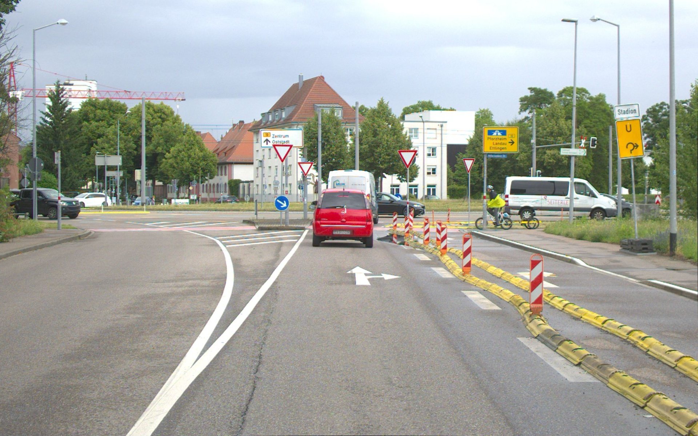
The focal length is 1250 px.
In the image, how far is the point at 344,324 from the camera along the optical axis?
14049 millimetres

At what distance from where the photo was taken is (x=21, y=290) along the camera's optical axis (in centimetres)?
1988

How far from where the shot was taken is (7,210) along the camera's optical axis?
1476 inches

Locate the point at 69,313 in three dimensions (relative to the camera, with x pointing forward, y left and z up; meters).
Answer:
(16.01, 3.56, -1.27)

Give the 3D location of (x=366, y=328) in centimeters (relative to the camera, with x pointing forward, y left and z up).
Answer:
(1366, -22, -126)

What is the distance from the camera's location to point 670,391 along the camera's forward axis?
967cm

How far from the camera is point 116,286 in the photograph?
20288 mm

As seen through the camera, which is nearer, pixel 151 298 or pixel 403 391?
pixel 403 391

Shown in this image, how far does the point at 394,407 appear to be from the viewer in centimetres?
876

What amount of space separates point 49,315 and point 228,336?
3689mm

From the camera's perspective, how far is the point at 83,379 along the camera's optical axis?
10.2 m

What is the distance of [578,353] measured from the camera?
1136 centimetres

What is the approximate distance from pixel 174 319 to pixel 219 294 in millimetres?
3378

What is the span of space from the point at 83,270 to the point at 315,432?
1767 cm

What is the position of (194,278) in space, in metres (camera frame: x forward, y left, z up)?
(21.74, 2.66, -1.12)

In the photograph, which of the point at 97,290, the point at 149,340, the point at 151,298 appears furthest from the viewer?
the point at 97,290

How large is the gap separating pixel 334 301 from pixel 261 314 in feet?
6.51

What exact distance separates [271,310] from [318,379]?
5.68 m

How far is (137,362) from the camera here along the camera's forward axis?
36.6ft

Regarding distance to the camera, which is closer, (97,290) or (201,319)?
(201,319)

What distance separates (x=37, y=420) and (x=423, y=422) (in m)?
2.62

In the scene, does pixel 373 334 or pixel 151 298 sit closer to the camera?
pixel 373 334

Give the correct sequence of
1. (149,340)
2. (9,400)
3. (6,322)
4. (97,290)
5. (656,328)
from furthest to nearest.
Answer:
(97,290)
(6,322)
(656,328)
(149,340)
(9,400)
